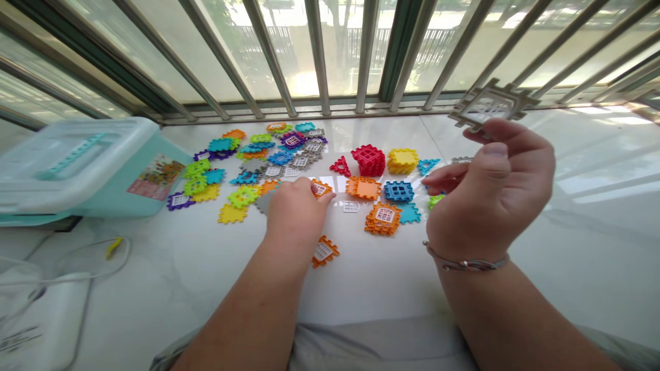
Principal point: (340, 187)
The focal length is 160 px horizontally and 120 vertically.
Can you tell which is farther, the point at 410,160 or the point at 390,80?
the point at 390,80

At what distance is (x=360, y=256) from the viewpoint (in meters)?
0.28

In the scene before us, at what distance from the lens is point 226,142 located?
39.4cm

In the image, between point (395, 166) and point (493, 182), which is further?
point (395, 166)

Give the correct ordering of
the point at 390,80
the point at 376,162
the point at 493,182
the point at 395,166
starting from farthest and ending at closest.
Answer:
the point at 390,80
the point at 395,166
the point at 376,162
the point at 493,182

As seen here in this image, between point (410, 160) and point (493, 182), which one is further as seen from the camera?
point (410, 160)

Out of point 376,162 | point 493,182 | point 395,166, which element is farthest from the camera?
point 395,166

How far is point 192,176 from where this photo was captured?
357mm

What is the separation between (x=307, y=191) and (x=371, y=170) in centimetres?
15.7

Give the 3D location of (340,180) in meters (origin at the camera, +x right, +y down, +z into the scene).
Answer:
(-0.001, -0.022, 0.355)

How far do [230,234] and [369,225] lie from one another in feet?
0.84

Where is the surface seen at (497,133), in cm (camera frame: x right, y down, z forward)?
(13.2, -6.1, 13.4)

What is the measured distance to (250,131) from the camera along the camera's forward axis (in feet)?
1.51

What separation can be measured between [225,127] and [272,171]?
28.5cm

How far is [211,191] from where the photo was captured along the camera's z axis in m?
0.34

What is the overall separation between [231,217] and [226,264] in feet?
0.34

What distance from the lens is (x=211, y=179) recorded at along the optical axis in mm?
355

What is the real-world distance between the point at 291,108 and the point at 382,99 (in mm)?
278

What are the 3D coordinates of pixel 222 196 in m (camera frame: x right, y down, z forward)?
(-0.247, 0.024, 0.336)

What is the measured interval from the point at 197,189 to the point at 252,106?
0.32 metres

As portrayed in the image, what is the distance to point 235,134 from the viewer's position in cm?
43.4

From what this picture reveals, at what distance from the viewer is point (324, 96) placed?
418mm

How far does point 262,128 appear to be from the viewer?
0.47m
